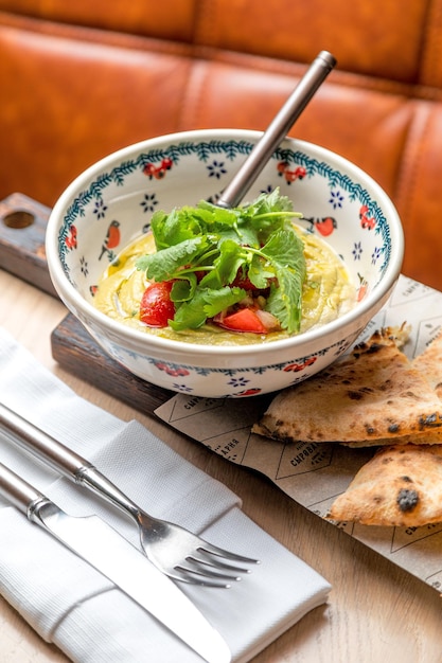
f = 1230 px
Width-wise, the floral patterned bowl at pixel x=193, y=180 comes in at 18.7 cm.
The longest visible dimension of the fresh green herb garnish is 8.1 cm.
